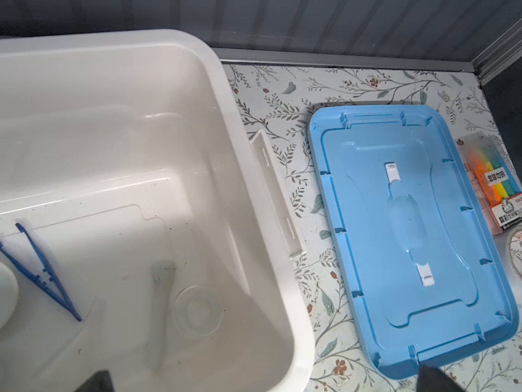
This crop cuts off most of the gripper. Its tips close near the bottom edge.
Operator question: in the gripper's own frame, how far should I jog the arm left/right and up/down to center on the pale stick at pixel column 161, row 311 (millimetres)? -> 103 millimetres left, 139 millimetres down
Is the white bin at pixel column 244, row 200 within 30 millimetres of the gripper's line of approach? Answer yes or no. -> Yes
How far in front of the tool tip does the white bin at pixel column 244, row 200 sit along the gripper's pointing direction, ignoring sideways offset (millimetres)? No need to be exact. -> Approximately 123 millimetres
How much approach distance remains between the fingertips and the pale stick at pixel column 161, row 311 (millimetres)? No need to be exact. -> Approximately 178 millimetres
